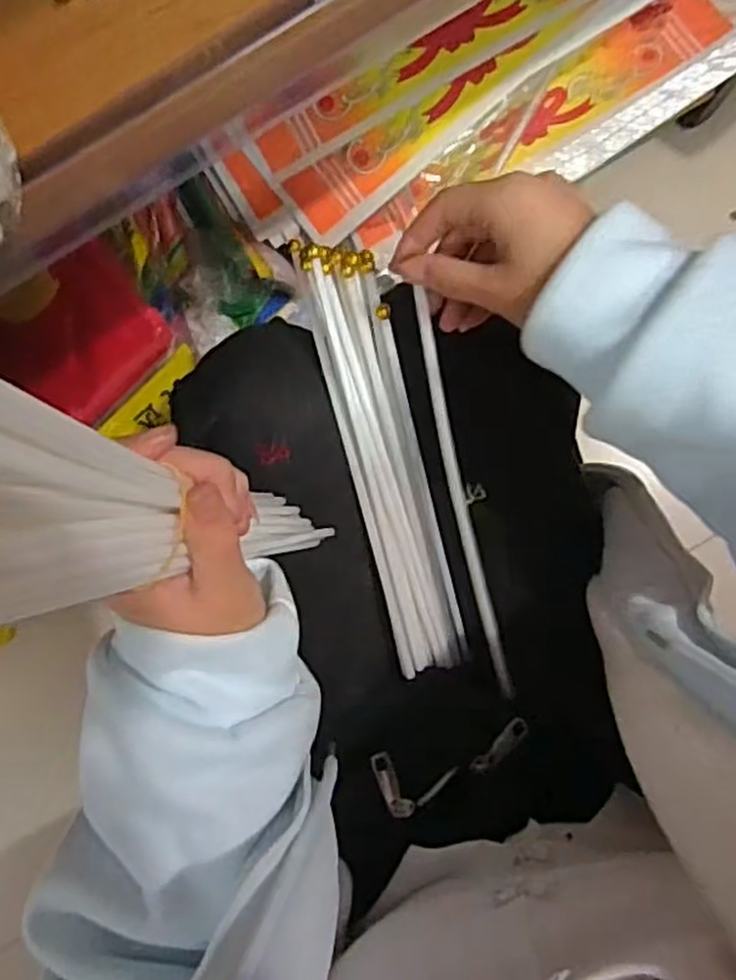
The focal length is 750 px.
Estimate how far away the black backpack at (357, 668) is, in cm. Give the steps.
Edges: (271, 322), (458, 844)
True size: about 33.8 cm
Apparent size = sqrt((458 - 271)^2 + (844 - 322)^2) = 554 px
Depth = focal length * true size / apparent size = 750 * 33.8 / 554 = 45.8 cm
